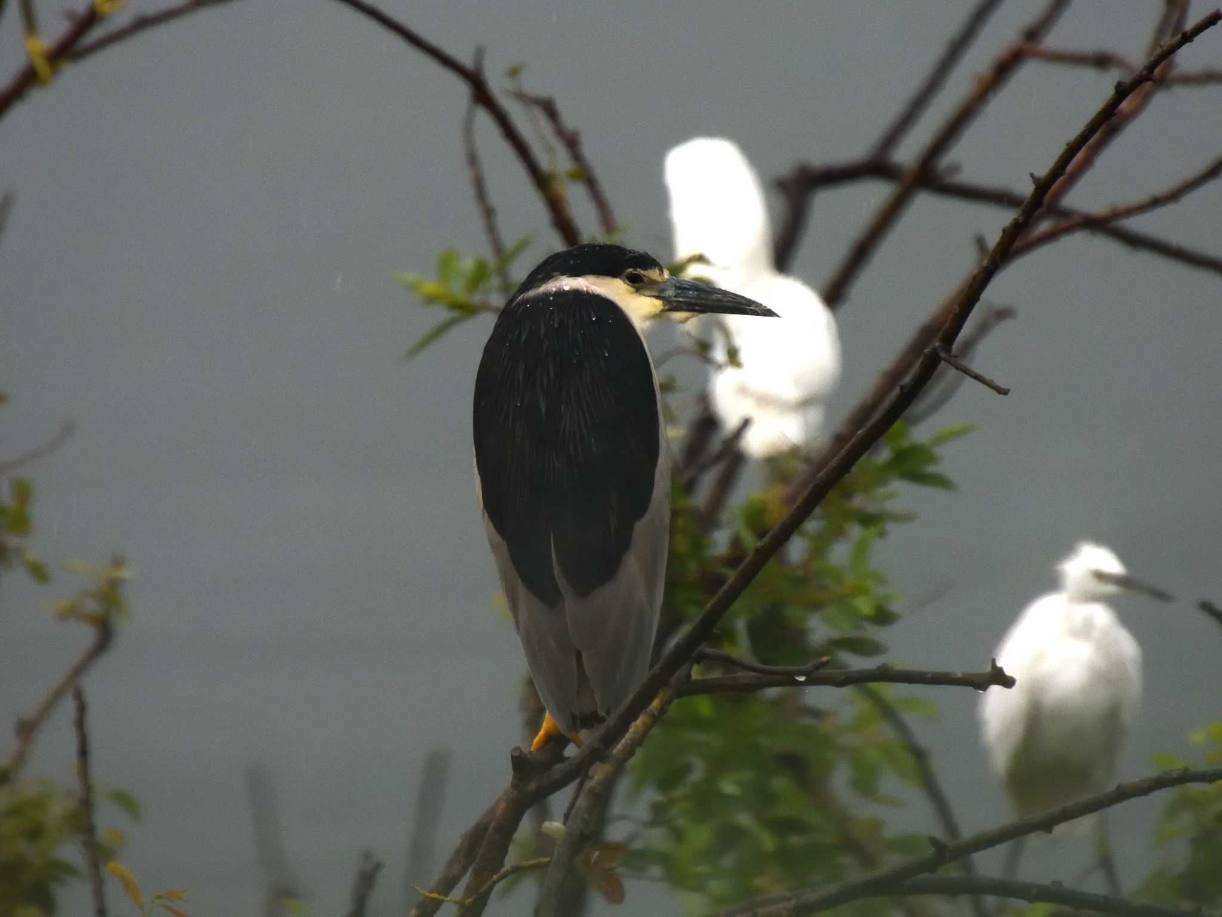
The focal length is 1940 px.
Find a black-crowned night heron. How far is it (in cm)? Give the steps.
Pixel: (580, 468)
Edges: (570, 736), (592, 245)
Apparent size = √((592 − 570)² + (736 − 245)²) = 491 px
Real size ≈ 38.6 cm
Distance = focal length × real size ÷ apparent size = 1940 × 38.6 ÷ 491 = 152.5 cm
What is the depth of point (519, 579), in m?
1.534
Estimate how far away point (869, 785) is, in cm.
190.1
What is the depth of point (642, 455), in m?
1.517
